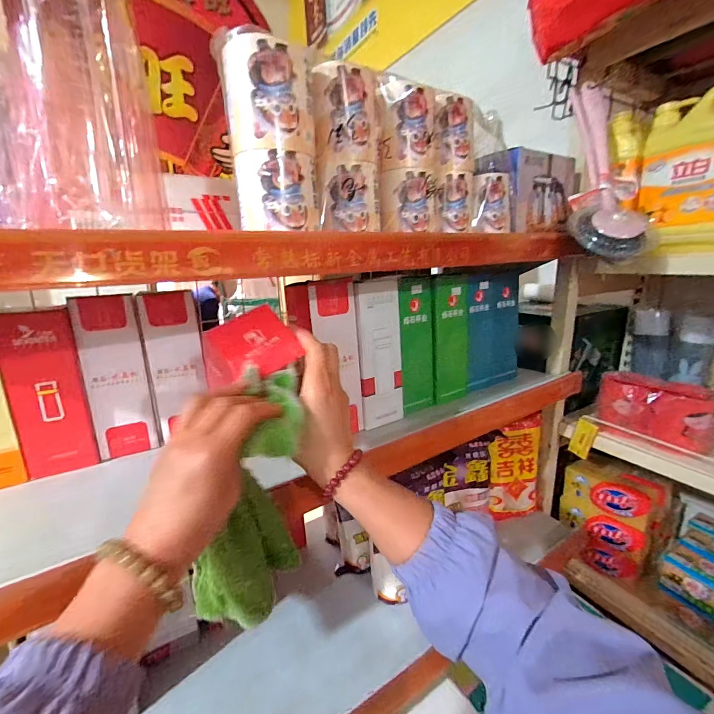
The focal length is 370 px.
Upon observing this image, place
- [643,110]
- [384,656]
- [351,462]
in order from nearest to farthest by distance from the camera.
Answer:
1. [351,462]
2. [384,656]
3. [643,110]

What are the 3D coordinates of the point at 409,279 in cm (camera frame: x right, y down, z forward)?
(7.9, -11.5, 54.4)

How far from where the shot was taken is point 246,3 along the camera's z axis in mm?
504

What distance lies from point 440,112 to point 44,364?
56.0 centimetres

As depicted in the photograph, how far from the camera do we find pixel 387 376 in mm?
543

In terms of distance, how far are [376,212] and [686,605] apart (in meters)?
0.895

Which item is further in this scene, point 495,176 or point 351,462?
point 495,176

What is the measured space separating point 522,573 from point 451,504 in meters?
0.455

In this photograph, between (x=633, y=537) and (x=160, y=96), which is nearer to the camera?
(x=160, y=96)

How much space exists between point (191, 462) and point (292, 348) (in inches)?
5.56

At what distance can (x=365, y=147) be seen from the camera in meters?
0.379

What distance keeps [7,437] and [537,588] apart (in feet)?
1.864

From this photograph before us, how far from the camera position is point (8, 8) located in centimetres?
27.3

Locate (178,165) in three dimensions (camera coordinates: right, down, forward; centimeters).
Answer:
(-26.9, -28.9, 55.2)

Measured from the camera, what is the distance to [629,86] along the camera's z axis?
70.9 centimetres

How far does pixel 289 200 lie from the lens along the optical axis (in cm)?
33.8

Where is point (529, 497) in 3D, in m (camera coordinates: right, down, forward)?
(0.384, 0.314, 0.815)

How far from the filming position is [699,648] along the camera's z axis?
0.658m

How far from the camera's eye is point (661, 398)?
24.77 inches

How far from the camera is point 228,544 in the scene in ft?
0.995

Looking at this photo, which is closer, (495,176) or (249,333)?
(249,333)

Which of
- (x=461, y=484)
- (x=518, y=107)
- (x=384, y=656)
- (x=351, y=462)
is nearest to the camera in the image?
(x=351, y=462)

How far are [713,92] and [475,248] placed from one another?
49.7 centimetres
